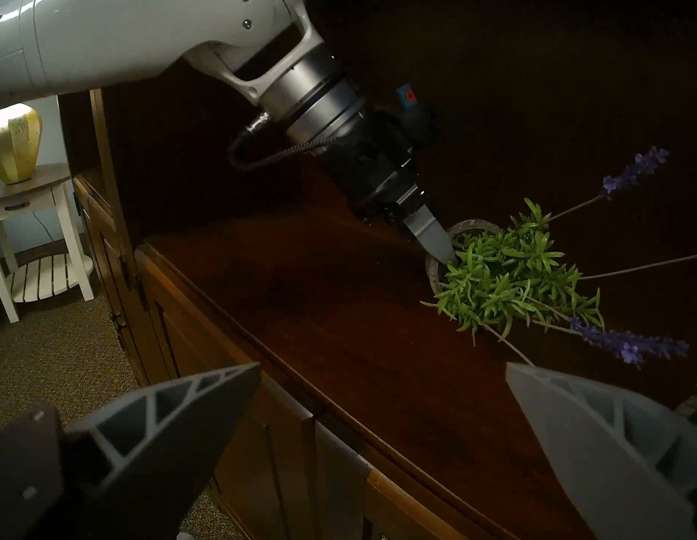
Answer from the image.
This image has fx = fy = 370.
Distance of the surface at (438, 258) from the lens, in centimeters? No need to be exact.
Close to 32 cm.

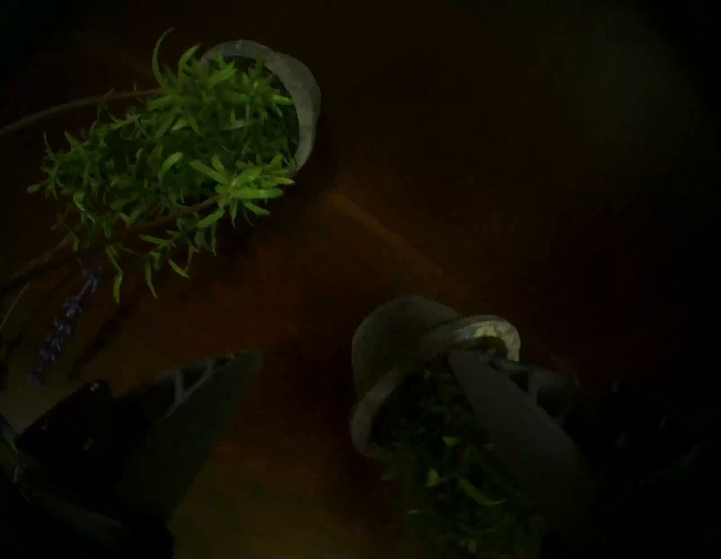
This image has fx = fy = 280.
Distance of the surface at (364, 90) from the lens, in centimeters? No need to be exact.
Close to 20 cm.

